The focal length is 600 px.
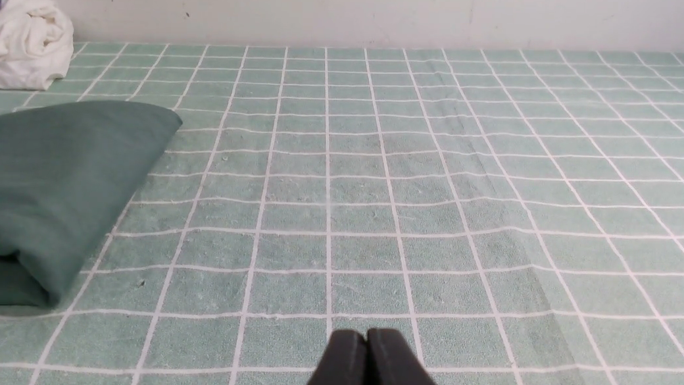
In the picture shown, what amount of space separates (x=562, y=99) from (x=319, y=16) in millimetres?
307

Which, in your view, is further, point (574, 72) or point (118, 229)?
point (574, 72)

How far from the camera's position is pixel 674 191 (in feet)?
1.506

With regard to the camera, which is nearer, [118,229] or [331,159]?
[118,229]

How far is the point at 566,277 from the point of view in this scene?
1.218ft

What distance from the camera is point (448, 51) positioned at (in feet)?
2.436

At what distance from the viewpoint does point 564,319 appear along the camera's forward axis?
33.9 centimetres

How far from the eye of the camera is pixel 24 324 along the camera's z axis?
1.071 feet

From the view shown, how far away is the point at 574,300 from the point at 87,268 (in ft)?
0.971

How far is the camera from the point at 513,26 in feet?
2.439

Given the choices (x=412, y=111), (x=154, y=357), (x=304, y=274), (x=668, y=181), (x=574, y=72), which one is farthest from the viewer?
(x=574, y=72)

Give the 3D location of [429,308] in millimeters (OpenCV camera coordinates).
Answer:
(51, 67, 342)

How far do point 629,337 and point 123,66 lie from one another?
58.3cm

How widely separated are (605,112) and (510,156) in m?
0.144

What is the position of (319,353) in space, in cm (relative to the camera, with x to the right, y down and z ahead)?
(-1.2, 8.5, 31.1)

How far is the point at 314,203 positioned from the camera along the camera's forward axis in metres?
0.439

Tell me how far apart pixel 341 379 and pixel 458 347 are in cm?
23.9

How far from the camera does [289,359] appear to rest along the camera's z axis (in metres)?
0.307

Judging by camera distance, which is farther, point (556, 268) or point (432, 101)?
point (432, 101)

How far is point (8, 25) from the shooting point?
65.9 cm

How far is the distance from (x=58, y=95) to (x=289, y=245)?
1.153ft

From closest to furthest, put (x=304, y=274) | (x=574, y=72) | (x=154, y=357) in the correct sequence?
(x=154, y=357), (x=304, y=274), (x=574, y=72)

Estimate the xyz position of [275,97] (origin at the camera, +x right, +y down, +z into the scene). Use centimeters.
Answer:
(-6.8, -9.7, 61.5)
